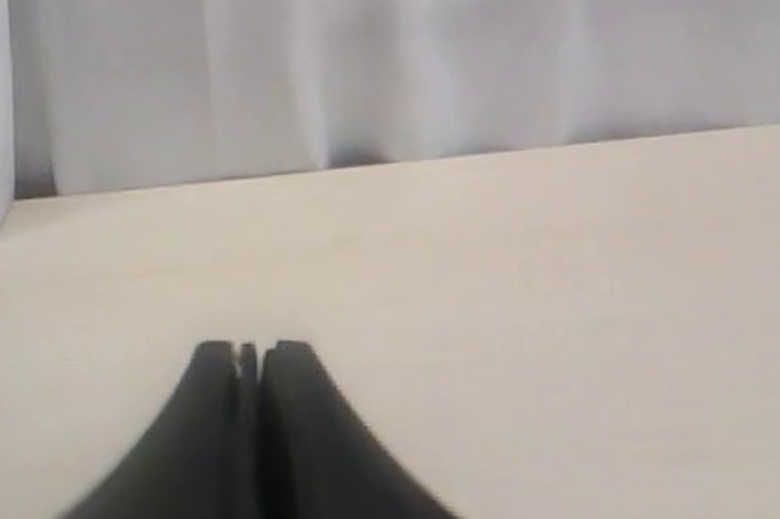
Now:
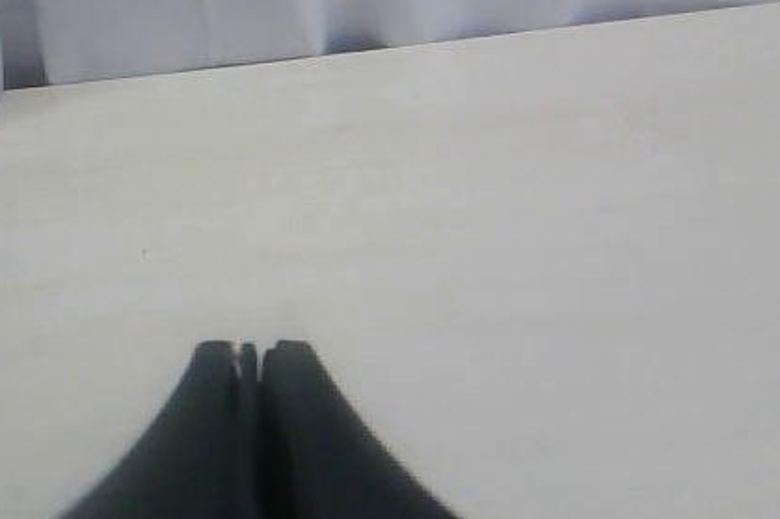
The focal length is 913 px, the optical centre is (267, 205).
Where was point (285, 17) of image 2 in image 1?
[289, 133]
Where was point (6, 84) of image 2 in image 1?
[17, 194]
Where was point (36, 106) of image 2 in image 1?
[46, 216]
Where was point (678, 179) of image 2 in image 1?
[675, 299]
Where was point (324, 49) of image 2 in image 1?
[327, 163]
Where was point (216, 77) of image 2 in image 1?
[222, 189]
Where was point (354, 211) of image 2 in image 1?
[357, 326]
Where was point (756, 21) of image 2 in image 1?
[746, 142]
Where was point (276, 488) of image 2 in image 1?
on the gripper
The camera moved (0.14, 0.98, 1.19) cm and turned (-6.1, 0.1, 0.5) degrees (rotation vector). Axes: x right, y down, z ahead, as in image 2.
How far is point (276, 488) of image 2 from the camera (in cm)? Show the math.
Same point in image 1: it moves with the camera, so can't triangulate
Depth ≈ 9.2 cm
